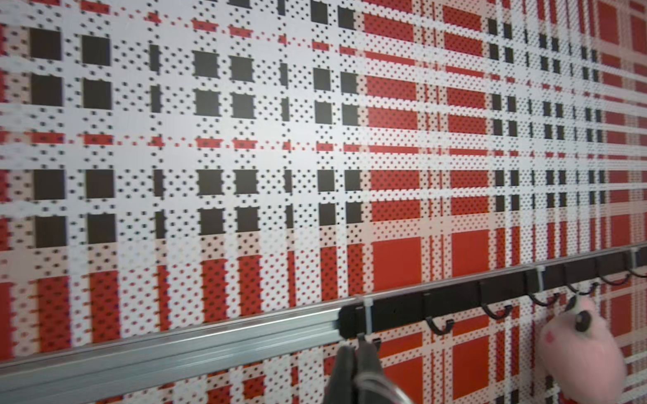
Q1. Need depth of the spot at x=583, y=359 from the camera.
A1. Roughly 30.6 cm.

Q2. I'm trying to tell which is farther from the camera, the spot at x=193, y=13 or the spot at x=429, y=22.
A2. The spot at x=429, y=22, I'd say.

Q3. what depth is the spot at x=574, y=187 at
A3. The spot at x=574, y=187 sits about 42.1 cm away.

